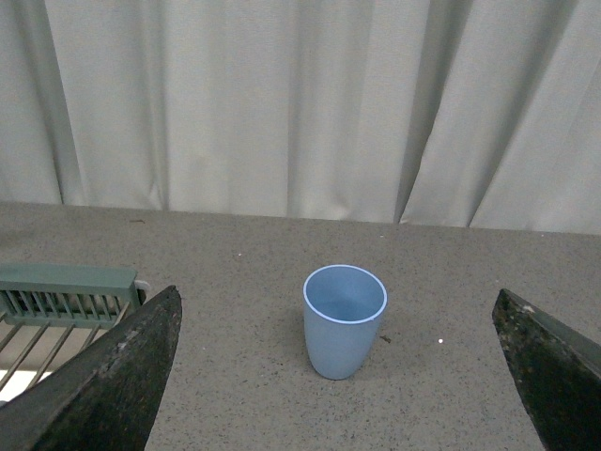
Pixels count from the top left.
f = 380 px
Please tell me the depth of the green slatted rack at pixel (66, 292) as seen from the camera. In mm, please. Answer: Looks like 467 millimeters.
Which is farther out, pixel (133, 156) or pixel (328, 289)? Answer: Farther: pixel (133, 156)
the camera and pixel (22, 373) more than 200 millimeters apart? Answer: Yes
what is distance of pixel (250, 64) to the camera
In mm, please. Answer: It's 538 millimeters away.
Checking: how far is the green slatted rack at pixel (66, 292) from pixel (577, 59), in mm? Answer: About 740 millimeters apart.
Compare the depth of pixel (115, 146) and pixel (577, 59). Which is farther? Answer: pixel (115, 146)
How far does pixel (431, 120) lie from the point of view of this shot, in mm? Answer: The depth is 589 millimeters.
